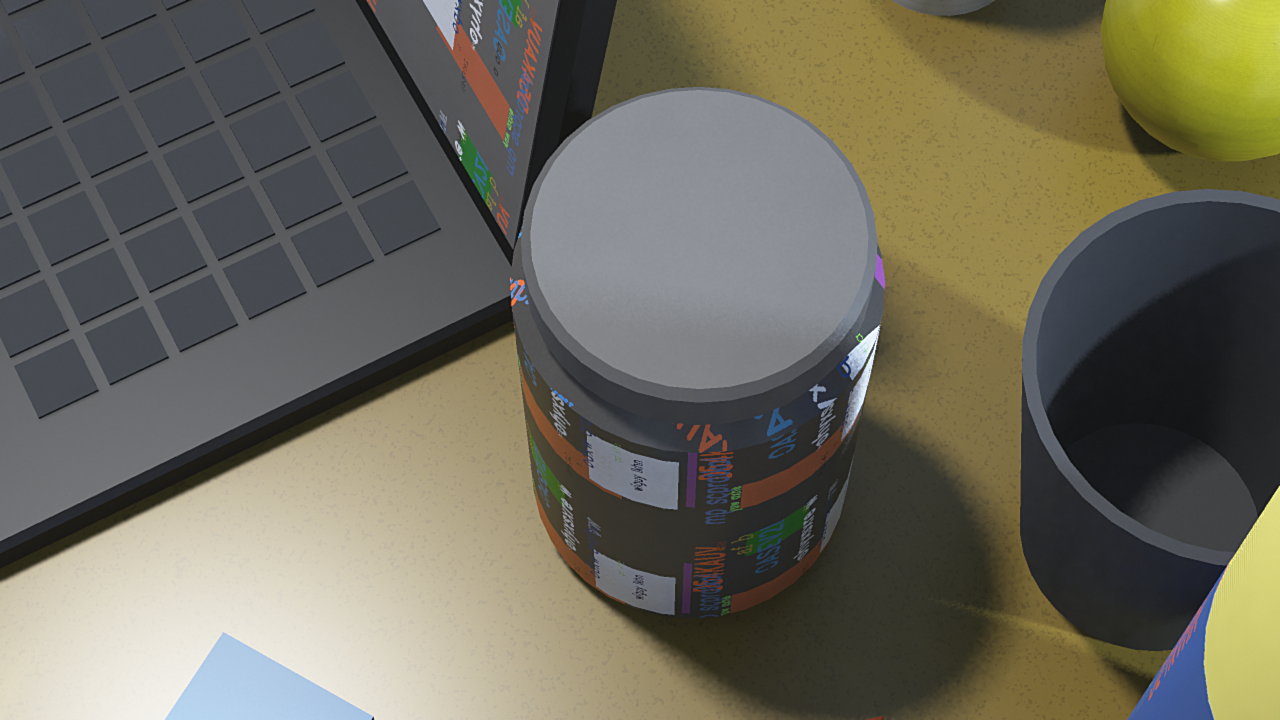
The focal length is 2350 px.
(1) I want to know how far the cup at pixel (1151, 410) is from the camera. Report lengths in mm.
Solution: 583 mm
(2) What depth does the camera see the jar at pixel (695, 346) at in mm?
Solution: 460 mm
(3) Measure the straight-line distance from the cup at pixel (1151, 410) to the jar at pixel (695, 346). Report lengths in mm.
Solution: 170 mm
